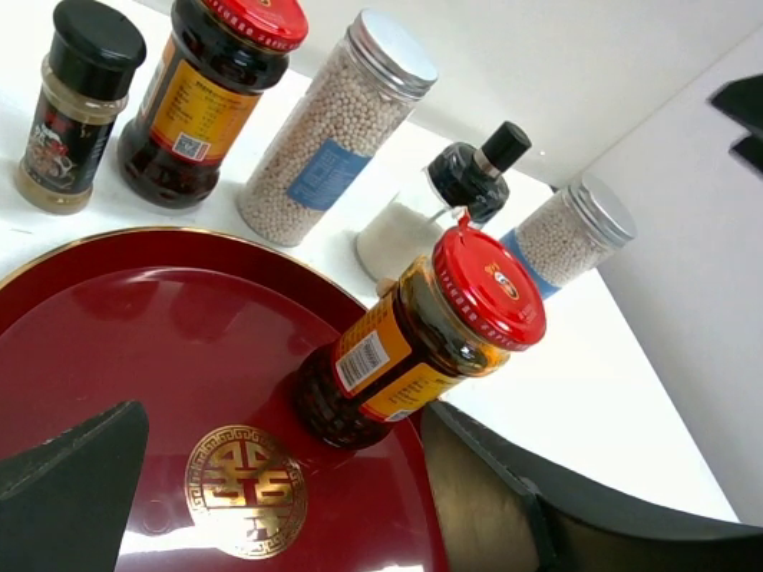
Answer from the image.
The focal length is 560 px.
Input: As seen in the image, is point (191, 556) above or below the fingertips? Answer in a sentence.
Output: In the image, point (191, 556) is below the fingertips.
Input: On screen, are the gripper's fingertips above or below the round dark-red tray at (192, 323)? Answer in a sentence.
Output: The gripper's fingertips appear below the round dark-red tray at (192, 323) in the frame.
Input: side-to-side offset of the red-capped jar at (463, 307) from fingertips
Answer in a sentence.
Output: It comes to 0.074 m right.
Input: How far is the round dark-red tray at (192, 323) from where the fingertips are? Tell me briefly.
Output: Close to 0.184 m.
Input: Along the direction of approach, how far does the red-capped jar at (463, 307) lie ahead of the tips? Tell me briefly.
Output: 0.081 m.
